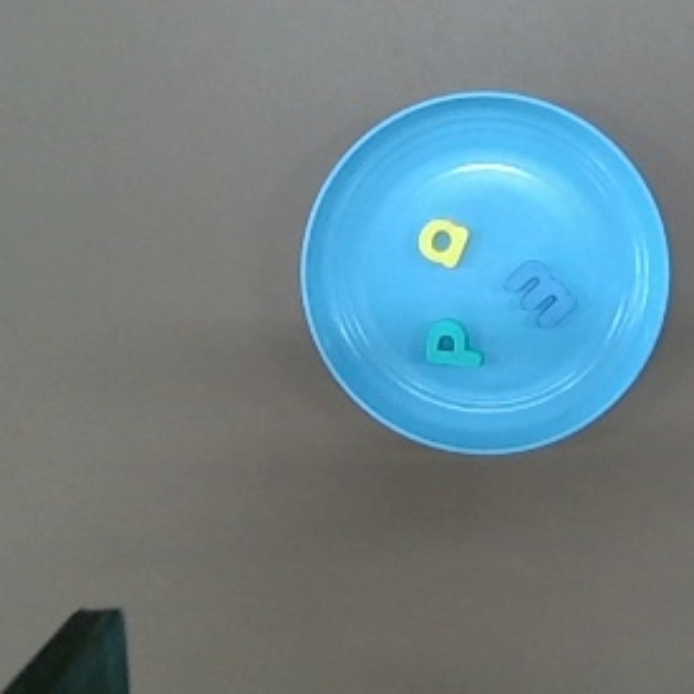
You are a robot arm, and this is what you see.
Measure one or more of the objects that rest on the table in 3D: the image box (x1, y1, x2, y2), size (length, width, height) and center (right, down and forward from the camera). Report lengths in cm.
1. blue plate: [303, 93, 669, 454]; [19.4, 19.2, 2.2]; [7.6, -4.1, 53.7] cm

